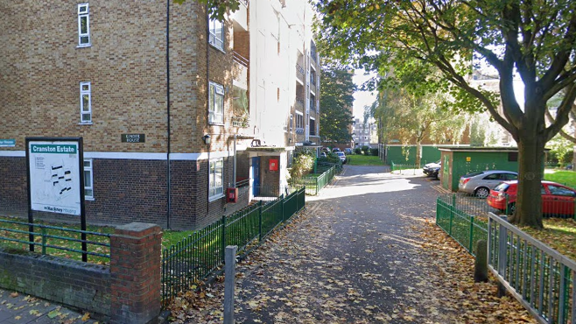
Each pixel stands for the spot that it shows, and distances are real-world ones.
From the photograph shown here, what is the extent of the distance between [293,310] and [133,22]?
11.5 meters

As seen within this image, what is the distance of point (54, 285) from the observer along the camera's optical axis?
6094 millimetres

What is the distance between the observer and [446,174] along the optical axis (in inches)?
998

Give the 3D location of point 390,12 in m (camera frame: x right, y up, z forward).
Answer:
(2.94, 4.24, 11.13)

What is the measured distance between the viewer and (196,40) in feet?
42.8

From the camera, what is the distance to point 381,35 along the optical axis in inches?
529

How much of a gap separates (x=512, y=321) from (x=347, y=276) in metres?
3.22

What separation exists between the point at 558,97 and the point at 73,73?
127 feet

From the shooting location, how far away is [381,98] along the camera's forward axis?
43.6 metres

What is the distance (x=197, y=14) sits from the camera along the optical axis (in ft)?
42.9

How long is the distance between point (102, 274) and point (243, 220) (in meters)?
4.25

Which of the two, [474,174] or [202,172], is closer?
[202,172]

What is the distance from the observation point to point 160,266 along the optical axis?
582 centimetres

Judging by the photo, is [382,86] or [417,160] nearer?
[382,86]

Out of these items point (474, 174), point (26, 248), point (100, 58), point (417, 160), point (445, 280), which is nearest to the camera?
point (445, 280)

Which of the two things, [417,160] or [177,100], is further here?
[417,160]

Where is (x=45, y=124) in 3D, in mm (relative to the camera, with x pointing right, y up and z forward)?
(-8910, 1361, 14994)

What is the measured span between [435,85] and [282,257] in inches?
401

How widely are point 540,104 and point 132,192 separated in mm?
13714

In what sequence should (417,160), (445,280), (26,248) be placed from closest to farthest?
(445,280)
(26,248)
(417,160)

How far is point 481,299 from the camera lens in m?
6.60

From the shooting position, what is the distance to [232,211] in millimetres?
16857

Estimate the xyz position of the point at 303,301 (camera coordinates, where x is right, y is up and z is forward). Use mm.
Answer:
(267, -2391, 6631)
